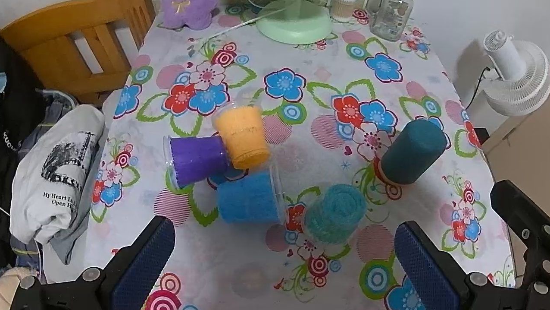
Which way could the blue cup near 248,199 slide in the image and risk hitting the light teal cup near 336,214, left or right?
right
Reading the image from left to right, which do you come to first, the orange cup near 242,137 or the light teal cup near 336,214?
the orange cup
